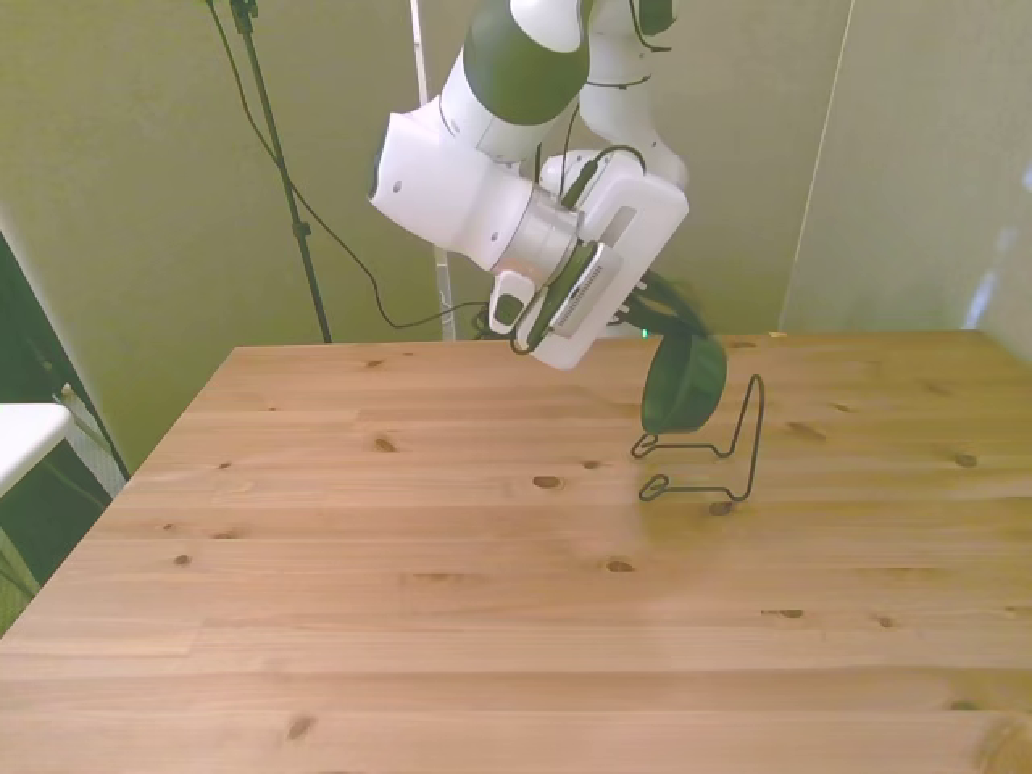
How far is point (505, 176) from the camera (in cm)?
52.9
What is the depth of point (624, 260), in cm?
56.0
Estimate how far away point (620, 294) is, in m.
0.581
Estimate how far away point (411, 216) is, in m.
0.516
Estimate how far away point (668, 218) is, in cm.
53.7
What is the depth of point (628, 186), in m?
0.522
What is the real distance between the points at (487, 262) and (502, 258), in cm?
1.5
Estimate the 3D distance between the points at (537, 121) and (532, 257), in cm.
10.6
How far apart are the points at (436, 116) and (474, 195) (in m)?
0.093
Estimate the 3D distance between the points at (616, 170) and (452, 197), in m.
0.139
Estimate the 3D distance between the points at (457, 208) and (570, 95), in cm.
12.3
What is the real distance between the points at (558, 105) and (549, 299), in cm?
16.3
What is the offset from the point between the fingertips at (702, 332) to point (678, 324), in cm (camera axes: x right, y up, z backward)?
-2.8, 0.6, 1.6
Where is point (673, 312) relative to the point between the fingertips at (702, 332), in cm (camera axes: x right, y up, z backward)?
-3.5, 1.7, 2.6
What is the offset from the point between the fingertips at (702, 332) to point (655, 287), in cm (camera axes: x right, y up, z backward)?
-5.5, 3.8, 4.1
